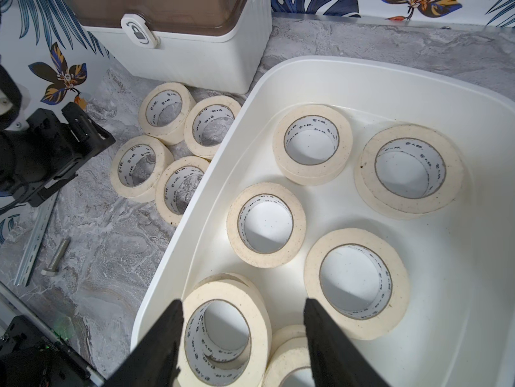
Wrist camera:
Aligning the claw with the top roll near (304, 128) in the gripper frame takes 10 cm to the right and 1 cm up.
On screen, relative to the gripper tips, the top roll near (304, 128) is higher.
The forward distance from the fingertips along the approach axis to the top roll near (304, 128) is 32 cm.
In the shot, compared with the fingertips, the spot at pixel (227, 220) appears higher.
